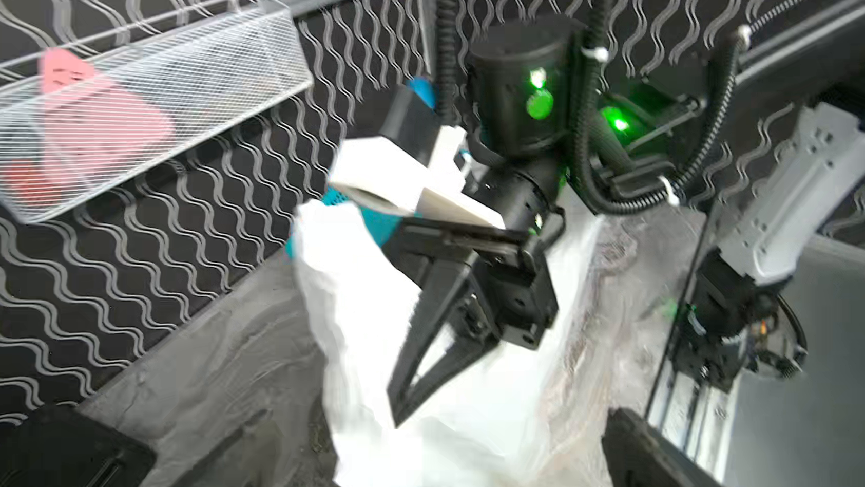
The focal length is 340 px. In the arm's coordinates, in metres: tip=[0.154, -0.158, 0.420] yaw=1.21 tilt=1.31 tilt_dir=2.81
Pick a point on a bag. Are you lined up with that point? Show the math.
Bag: at (442, 468)
Going straight down, the gripper lands: below the picture
Error right in the picture ≈ -0.013 m
Error up in the picture ≈ 0.021 m
Picture right, in the arm's axes = (cos(yaw), sin(yaw)) = (cos(1.21), sin(1.21)) = (0.353, 0.936)
Picture up, in the arm's axes = (-sin(yaw), cos(yaw)) = (-0.936, 0.353)
Move = error right × picture right + error up × picture up = -0.013 × (0.353, 0.936) + 0.021 × (-0.936, 0.353) = (-0.024, -0.005) m
New position = tip + move = (0.154, -0.158) + (-0.024, -0.005) = (0.130, -0.163) m
Length of the move = √((-0.024)² + (-0.005)²) = 0.025 m
Lined up (within 0.02 m)? 0.025 ≥ 0.02, so no
